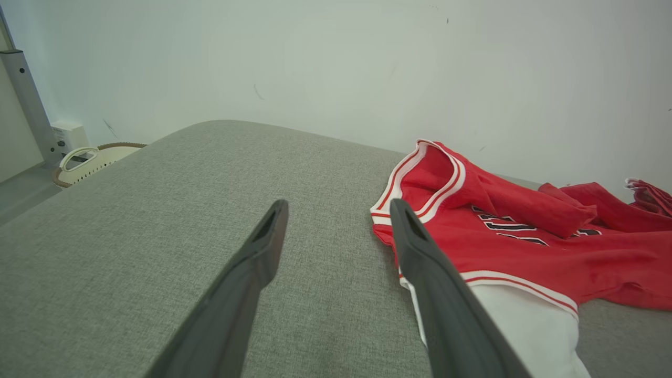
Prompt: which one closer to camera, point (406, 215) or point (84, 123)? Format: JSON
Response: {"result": "point (406, 215)"}

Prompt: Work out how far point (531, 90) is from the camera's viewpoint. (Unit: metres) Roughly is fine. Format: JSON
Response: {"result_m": 0.53}

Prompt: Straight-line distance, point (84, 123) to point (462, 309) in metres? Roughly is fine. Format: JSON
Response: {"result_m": 0.99}

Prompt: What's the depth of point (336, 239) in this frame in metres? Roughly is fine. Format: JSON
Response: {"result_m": 0.24}

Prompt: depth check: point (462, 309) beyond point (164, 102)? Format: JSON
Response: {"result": false}

